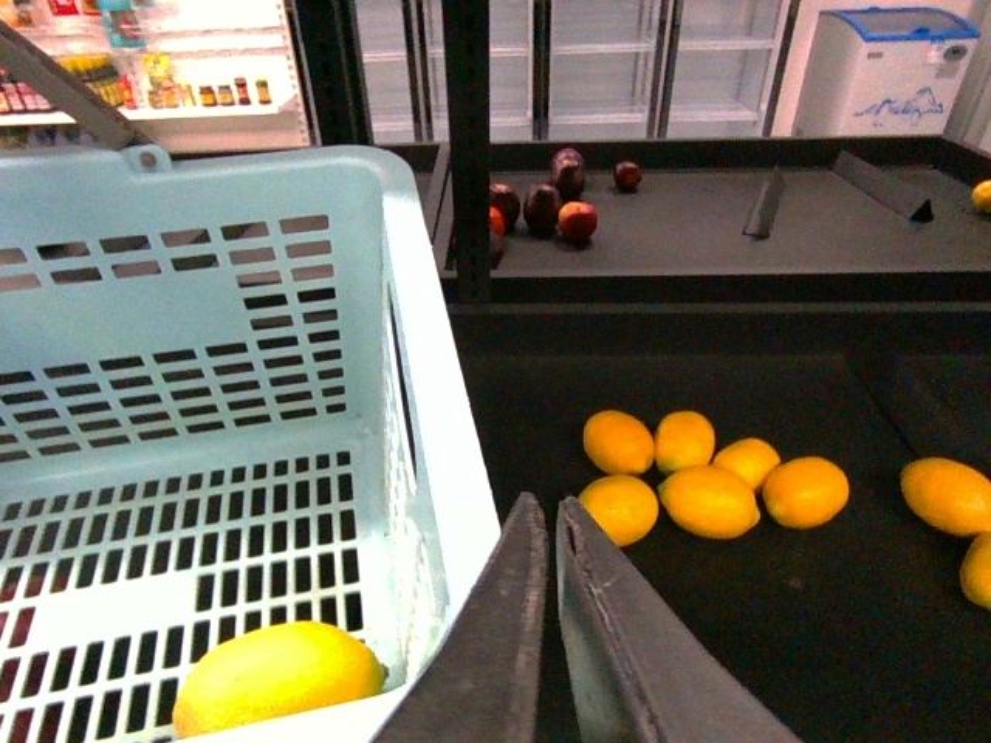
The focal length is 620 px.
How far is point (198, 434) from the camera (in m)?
0.393
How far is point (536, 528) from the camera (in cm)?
8.8
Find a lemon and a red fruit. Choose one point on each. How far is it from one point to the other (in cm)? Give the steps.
Lemon: at (948, 494), depth ≈ 58.6 cm
Red fruit: at (576, 217), depth ≈ 113.4 cm
Difference across the image ≈ 49.9 cm
Depth difference = 113.4 - 58.6 = 54.8 cm
Distance = √(difference across the image² + depth difference²) = √(49.9² + 54.8²) = 74.1 cm
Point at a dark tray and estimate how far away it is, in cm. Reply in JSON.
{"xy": [844, 619], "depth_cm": 7.9}
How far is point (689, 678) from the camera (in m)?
0.063
